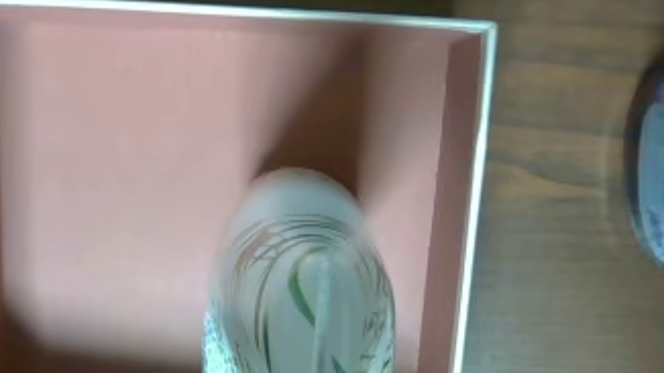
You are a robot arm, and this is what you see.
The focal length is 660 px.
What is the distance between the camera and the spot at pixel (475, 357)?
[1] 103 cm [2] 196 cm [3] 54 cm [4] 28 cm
[4]
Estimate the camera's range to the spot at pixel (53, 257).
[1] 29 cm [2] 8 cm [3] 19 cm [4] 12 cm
[1]
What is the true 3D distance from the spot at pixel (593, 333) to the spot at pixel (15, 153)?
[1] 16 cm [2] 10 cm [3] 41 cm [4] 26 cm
[4]
